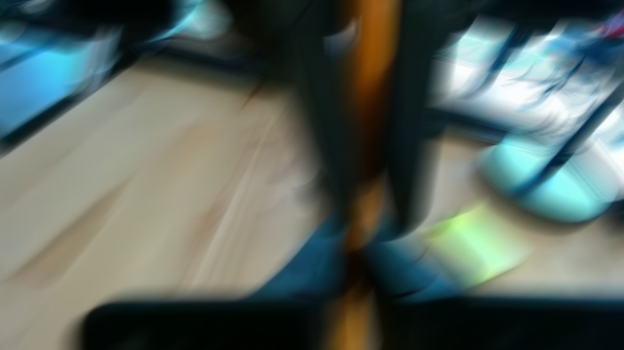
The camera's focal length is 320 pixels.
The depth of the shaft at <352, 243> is 8.4 centimeters.
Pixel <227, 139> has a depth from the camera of 39.8 centimeters.
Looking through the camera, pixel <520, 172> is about 42.0 centimeters away.
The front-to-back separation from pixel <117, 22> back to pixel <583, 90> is 281.8 centimeters.
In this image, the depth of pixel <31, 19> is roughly 48.3 centimeters.
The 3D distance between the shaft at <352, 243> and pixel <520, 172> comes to 42.6 centimeters.
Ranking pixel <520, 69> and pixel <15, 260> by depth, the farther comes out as pixel <520, 69>.
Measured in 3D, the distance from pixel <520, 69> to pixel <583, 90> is 56.7 centimeters.
